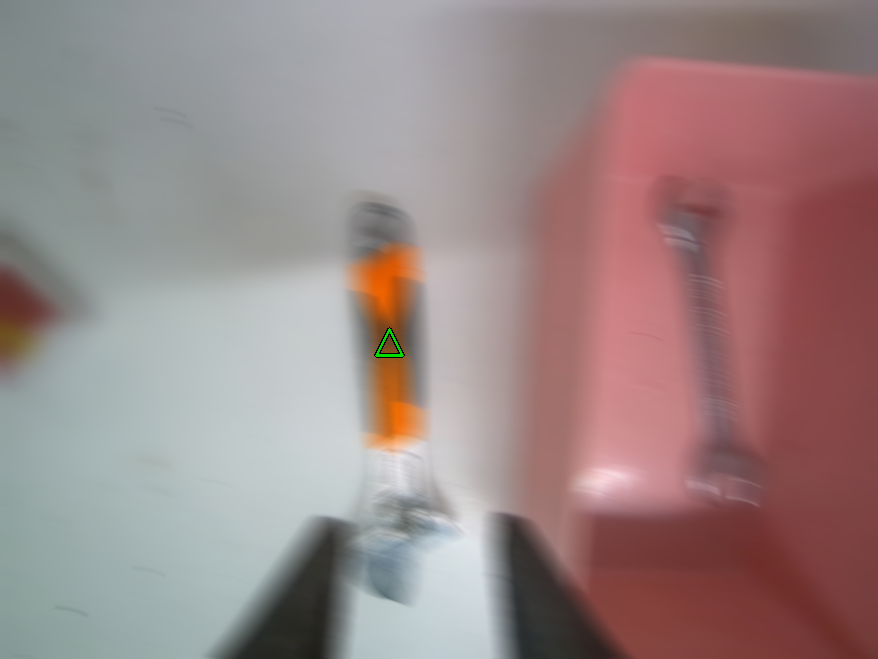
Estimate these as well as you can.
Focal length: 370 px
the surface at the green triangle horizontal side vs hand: left
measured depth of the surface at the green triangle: 18.9 cm
